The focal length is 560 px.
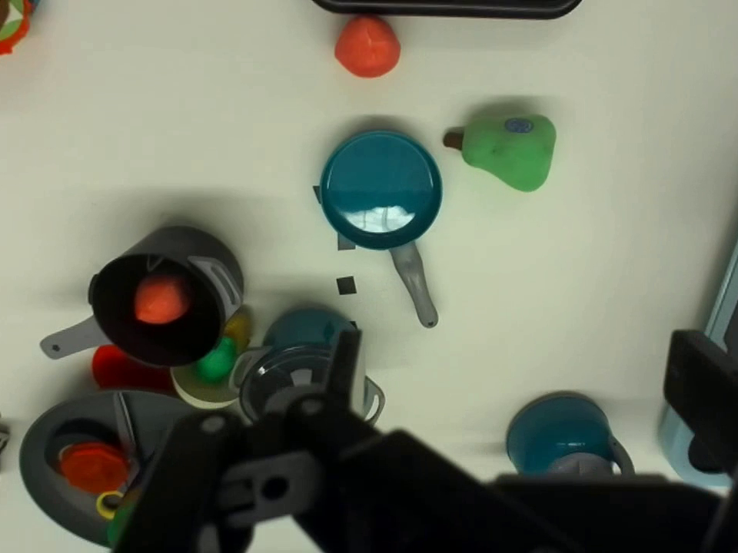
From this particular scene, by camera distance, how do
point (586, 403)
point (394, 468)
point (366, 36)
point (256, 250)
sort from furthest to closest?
1. point (586, 403)
2. point (256, 250)
3. point (366, 36)
4. point (394, 468)

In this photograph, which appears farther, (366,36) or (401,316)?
(401,316)

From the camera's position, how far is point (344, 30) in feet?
1.503

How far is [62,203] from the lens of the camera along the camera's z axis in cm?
54.3

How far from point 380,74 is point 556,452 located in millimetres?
432

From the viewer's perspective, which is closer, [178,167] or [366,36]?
[366,36]

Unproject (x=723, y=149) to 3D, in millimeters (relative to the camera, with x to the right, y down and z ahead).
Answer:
(347, -125, 533)

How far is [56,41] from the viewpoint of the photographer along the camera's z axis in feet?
1.590

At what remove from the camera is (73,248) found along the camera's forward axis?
562mm

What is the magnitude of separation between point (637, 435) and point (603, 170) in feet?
1.148

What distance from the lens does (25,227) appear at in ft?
1.812

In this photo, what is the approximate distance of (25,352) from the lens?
610 mm

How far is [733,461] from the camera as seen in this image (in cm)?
12.5

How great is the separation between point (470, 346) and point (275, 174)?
0.909 feet

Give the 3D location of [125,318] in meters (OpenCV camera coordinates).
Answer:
(-0.225, 0.039, 0.538)

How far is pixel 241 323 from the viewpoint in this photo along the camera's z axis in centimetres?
58.0

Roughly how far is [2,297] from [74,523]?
278 millimetres
